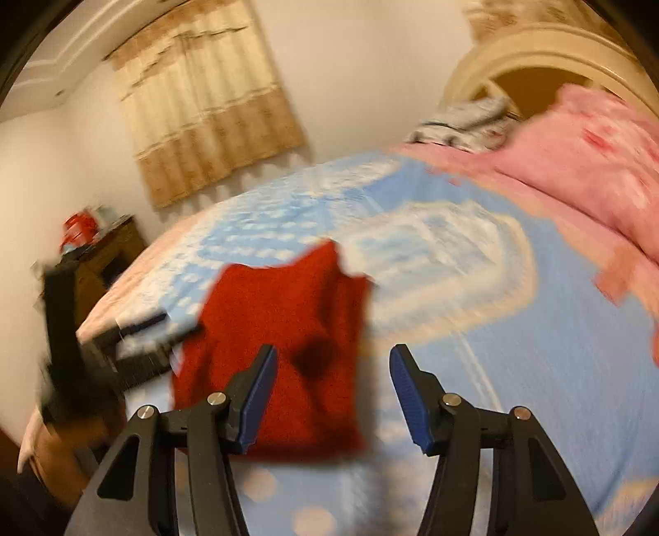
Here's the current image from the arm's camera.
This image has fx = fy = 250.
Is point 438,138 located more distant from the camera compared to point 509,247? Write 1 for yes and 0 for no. 1
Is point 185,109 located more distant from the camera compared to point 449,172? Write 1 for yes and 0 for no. 1
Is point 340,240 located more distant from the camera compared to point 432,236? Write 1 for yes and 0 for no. 1
